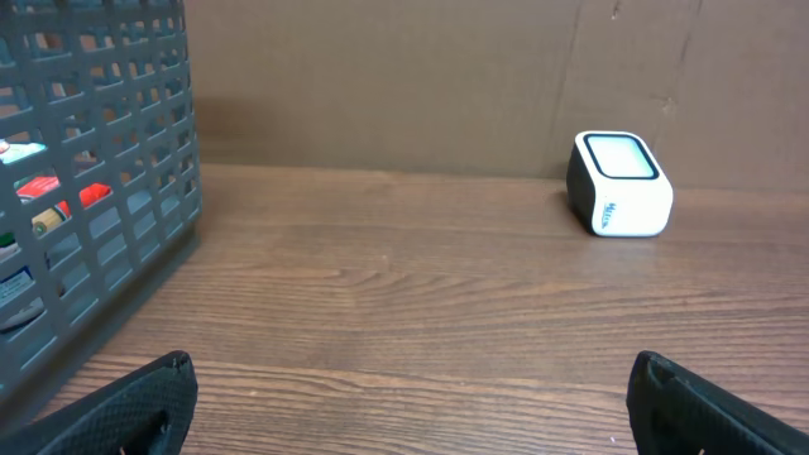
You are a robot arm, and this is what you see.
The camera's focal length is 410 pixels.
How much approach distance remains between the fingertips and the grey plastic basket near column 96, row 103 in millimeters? Something like 198 millimetres.
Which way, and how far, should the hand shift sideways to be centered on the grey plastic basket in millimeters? 198 millimetres left.
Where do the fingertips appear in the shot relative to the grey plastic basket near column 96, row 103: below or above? In the shot, the fingertips are below the grey plastic basket near column 96, row 103.
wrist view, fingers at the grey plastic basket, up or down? Direction: up.
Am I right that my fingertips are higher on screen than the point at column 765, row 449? Yes.
